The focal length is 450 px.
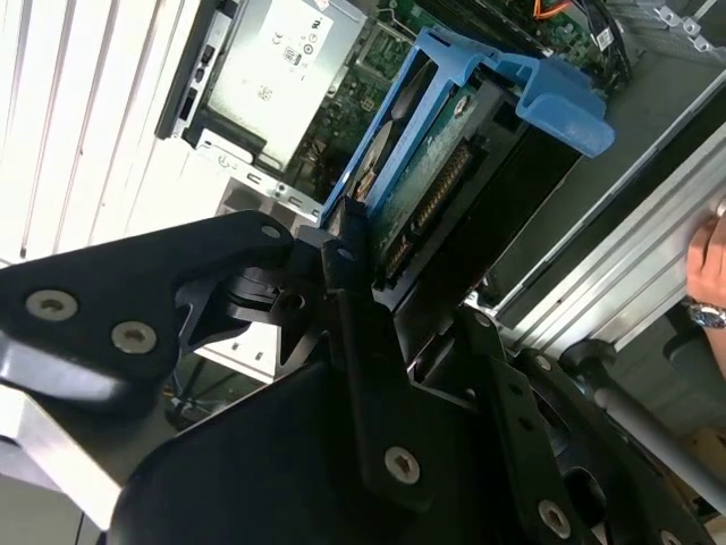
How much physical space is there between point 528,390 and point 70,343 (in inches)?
3.35

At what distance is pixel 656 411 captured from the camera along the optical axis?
2025mm

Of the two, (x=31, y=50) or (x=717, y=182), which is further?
(x=717, y=182)

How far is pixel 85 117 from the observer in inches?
20.35

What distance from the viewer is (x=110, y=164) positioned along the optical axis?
54.7 cm

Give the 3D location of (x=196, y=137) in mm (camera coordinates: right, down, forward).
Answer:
(-129, -104, 352)

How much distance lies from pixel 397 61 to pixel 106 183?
0.386 metres

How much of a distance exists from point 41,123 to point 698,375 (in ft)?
3.315

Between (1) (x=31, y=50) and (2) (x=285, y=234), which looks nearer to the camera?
(2) (x=285, y=234)

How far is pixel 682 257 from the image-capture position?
1.911 feet

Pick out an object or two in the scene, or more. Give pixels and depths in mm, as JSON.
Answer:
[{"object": "disk", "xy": [454, 149], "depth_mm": 114}]

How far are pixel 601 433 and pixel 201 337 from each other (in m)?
0.091

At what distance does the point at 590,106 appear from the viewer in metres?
0.097

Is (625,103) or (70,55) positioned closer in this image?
(625,103)

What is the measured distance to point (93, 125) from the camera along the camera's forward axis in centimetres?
52.2

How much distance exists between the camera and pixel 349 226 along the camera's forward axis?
0.144 m

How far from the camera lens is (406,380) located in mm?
81

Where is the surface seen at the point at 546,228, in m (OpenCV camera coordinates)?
(0.176, -0.040, 0.427)
